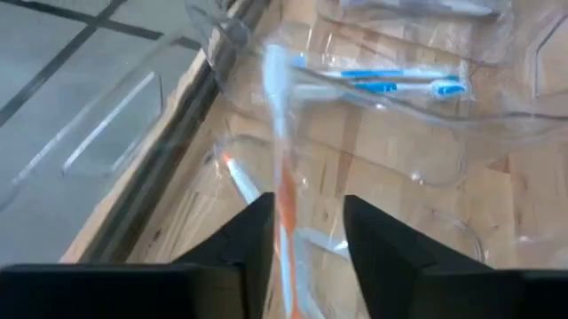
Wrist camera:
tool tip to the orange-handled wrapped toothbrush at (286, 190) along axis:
0.115 m
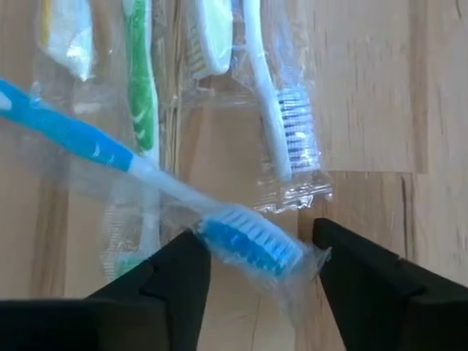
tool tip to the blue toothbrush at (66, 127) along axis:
0.017 m
